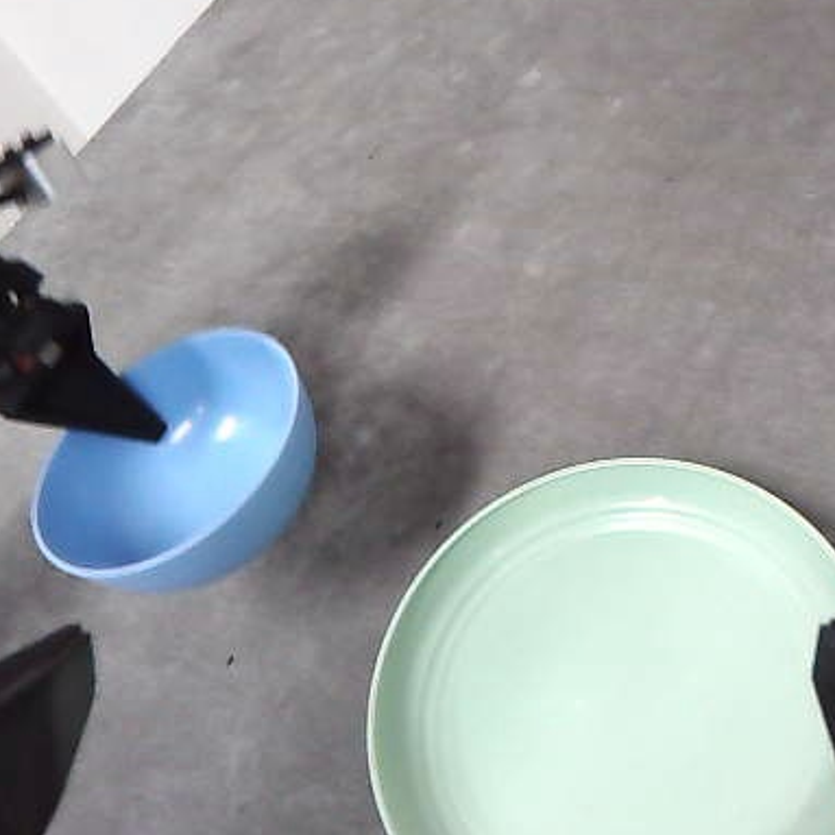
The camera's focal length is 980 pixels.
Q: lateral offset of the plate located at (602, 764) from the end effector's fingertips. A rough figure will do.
right by 0.06 m
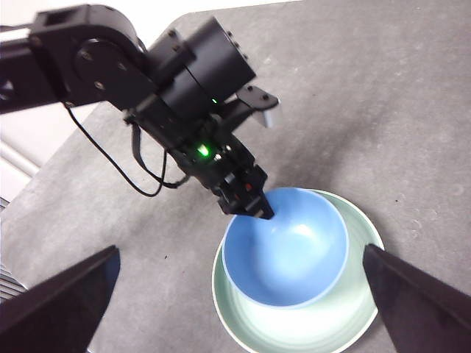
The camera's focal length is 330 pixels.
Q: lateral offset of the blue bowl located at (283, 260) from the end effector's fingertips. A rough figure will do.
right by 0.05 m
